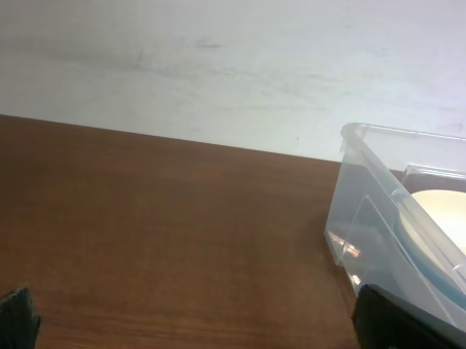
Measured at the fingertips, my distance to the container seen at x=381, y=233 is ten inches.
